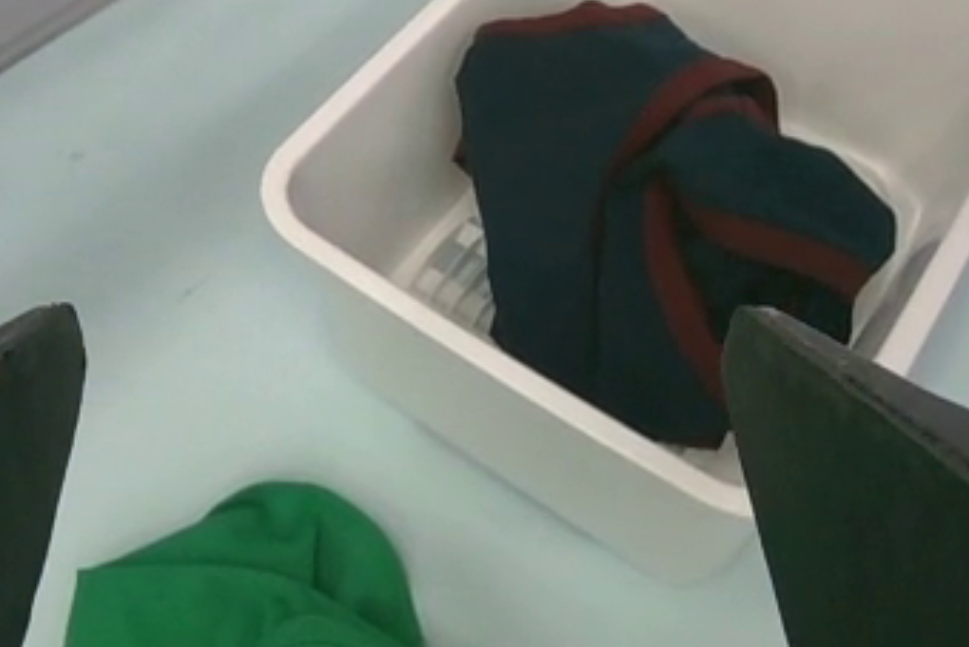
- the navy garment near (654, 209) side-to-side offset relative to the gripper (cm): right: 12.5
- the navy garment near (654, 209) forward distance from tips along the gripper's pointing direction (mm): 270
